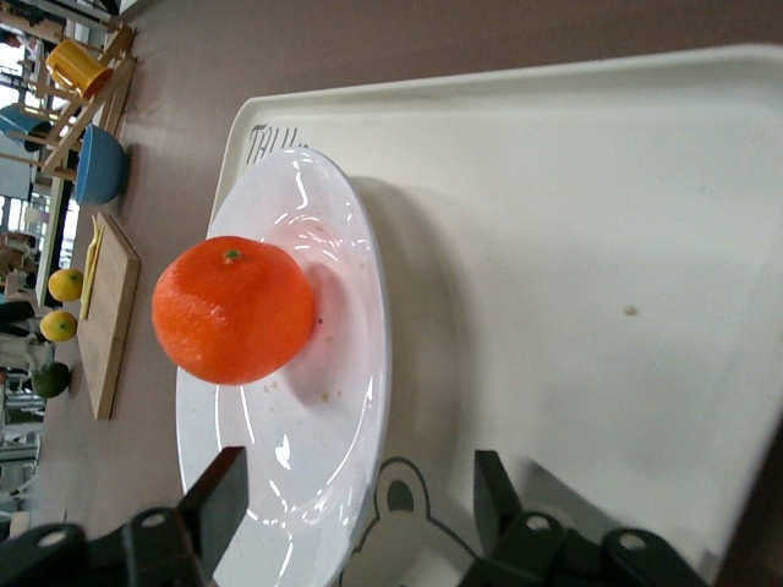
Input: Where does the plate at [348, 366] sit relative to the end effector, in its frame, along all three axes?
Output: 0.010 m left, then 0.021 m up, then 0.058 m forward
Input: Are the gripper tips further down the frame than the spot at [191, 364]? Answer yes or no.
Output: Yes
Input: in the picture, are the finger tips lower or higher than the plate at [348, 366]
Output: Lower
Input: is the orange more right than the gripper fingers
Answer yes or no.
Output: No
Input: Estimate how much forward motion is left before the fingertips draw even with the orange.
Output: About 0.043 m
